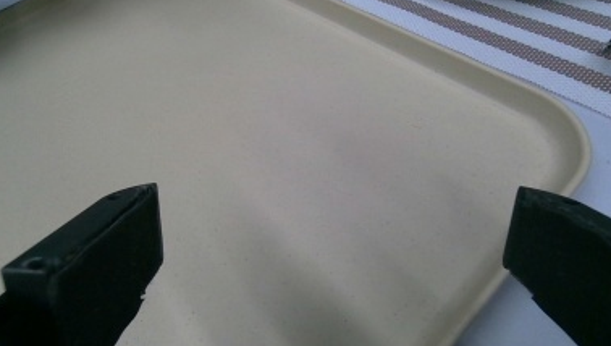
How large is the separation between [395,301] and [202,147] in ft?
0.384

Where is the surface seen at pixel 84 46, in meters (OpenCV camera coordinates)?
(-0.161, -0.092, 0.249)

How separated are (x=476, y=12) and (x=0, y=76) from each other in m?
0.324

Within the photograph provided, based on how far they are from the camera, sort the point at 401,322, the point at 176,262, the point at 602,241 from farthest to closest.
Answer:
1. the point at 176,262
2. the point at 401,322
3. the point at 602,241

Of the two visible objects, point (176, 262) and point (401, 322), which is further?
point (176, 262)

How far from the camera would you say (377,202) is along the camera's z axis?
0.150 metres

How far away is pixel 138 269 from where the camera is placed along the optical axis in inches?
2.98

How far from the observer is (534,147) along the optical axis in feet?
0.502

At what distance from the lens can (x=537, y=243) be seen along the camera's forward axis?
7.8cm

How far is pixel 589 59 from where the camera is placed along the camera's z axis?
180 mm

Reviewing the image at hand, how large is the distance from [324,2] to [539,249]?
0.193 meters

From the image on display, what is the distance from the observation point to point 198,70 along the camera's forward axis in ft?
0.705

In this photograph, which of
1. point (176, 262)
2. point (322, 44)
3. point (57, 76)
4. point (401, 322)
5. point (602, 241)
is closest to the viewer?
point (602, 241)

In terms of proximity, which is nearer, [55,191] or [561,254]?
[561,254]

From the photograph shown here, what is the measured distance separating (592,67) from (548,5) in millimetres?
55

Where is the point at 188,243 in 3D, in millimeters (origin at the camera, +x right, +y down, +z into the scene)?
(-51, 31, 153)

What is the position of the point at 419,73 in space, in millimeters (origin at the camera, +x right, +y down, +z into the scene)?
(60, -53, 186)

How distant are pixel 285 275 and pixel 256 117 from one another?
0.087m

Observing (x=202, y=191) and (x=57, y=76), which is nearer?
(x=202, y=191)

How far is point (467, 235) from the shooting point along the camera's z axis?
13.7 cm

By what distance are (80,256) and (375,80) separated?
16.4 cm

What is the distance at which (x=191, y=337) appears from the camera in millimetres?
132

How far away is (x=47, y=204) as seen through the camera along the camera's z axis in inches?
6.92
